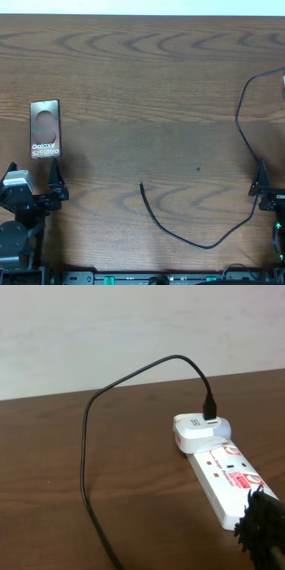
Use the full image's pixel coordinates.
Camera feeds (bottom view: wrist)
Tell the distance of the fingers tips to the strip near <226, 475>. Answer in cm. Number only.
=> 24.6
